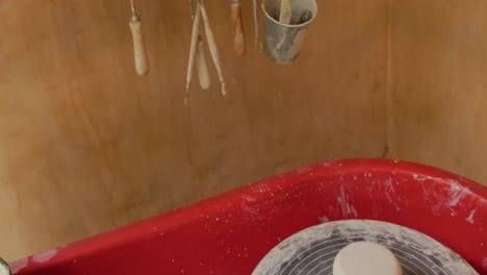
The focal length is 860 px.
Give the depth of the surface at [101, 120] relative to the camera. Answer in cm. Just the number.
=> 164.1
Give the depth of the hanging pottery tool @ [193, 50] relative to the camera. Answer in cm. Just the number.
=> 140.3
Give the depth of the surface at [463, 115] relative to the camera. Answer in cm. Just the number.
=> 175.4
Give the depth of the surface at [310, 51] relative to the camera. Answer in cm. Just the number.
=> 178.3
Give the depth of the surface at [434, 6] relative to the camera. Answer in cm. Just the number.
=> 171.0
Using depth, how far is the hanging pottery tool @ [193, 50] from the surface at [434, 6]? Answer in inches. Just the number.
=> 22.3
